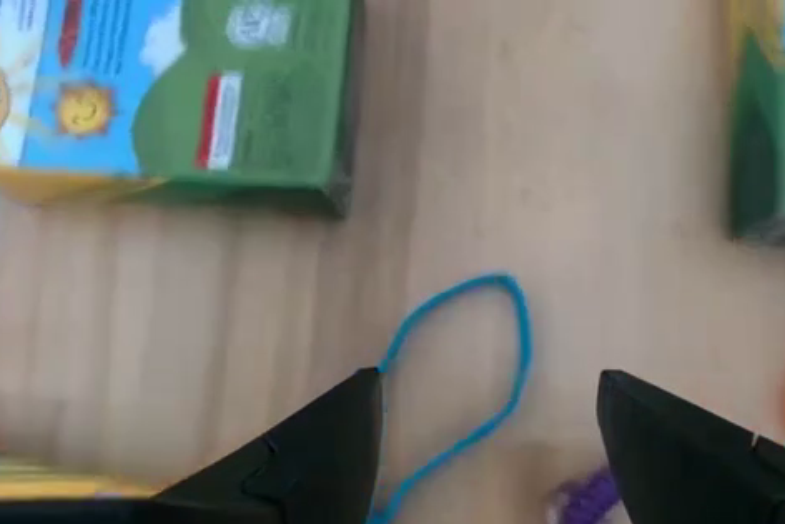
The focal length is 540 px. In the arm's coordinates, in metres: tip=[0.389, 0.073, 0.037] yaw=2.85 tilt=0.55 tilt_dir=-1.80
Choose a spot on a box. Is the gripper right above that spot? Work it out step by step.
Box: at (162, 100)
Where the gripper would land: (487, 402)
Gap right in the picture ≈ -0.079 m
Gap up in the picture ≈ 0.071 m
Picture right, in the arm's axes = (cos(yaw), sin(yaw)) = (cos(2.85), sin(2.85)) = (-0.958, 0.287)
Picture up, in the arm's axes = (-sin(yaw), cos(yaw)) = (-0.287, -0.958)
Move = gap right × picture right + gap up × picture up = -0.079 × (-0.958, 0.287) + 0.071 × (-0.287, -0.958) = (0.055, -0.091) m
Goal = tip + move = (0.389, 0.073) + (0.055, -0.091) = (0.444, -0.018) m
Distance to move = √(0.055² + (-0.091)²) = 0.106 m
Lined up (within 0.02 m)? 0.106 ≥ 0.02, so no
